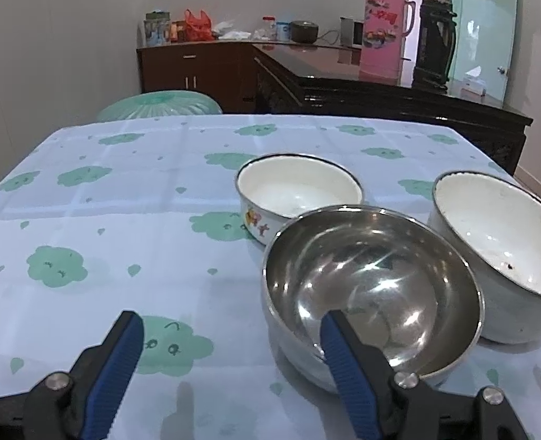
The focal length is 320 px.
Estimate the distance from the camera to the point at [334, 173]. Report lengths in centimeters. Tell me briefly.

29.2 cm, roughly.

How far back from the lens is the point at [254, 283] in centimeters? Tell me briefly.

Maybe 22.7 cm.

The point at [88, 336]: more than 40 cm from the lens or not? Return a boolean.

false

